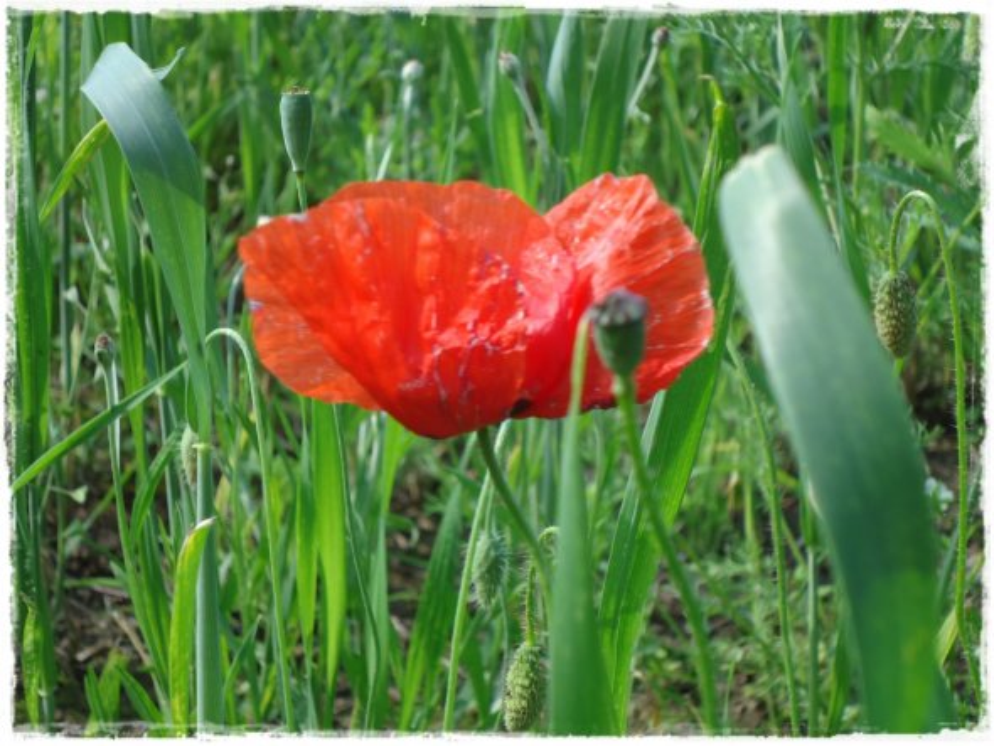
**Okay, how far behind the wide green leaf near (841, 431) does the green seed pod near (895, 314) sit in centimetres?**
Approximately 18.5 cm.

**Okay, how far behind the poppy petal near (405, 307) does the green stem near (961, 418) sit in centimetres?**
Approximately 6.6 cm.

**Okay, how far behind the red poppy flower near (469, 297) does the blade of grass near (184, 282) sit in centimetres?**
Approximately 9.8 cm.

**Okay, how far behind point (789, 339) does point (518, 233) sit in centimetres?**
Approximately 9.2 cm.

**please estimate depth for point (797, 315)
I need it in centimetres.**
Point (797, 315) sits about 33.5 cm away.

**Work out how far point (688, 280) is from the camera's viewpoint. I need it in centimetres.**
Approximately 42.9 cm.

